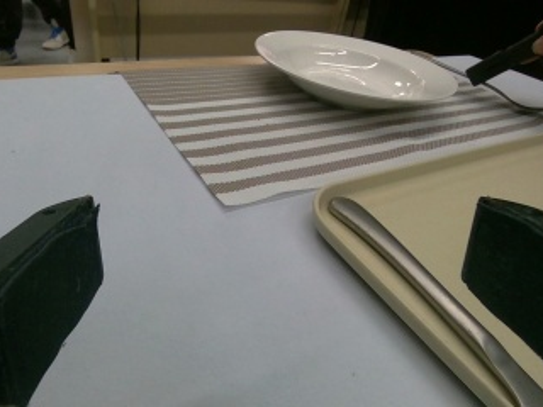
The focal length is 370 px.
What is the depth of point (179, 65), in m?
0.482
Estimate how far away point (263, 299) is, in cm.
17.1
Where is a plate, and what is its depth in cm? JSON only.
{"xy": [363, 75], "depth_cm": 44.2}
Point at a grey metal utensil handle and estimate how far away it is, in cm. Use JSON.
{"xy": [348, 211], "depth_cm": 21.9}
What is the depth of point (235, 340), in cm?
15.3
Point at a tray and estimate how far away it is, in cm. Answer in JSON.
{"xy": [540, 172], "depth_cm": 30.7}
